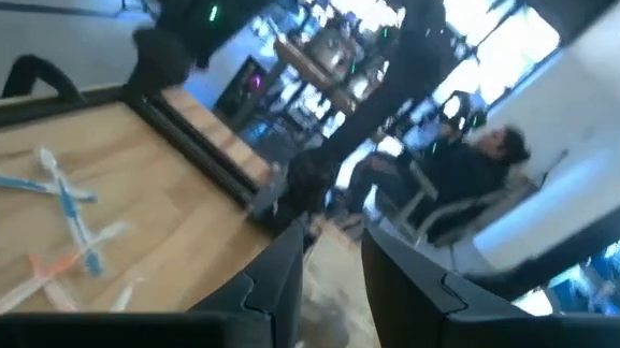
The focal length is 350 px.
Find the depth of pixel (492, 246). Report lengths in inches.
169.4 in
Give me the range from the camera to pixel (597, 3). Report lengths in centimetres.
377.2 cm
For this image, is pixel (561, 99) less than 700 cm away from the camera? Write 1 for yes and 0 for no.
1
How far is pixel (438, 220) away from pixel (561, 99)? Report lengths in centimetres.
293.3 cm
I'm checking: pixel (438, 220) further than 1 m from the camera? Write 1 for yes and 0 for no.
1
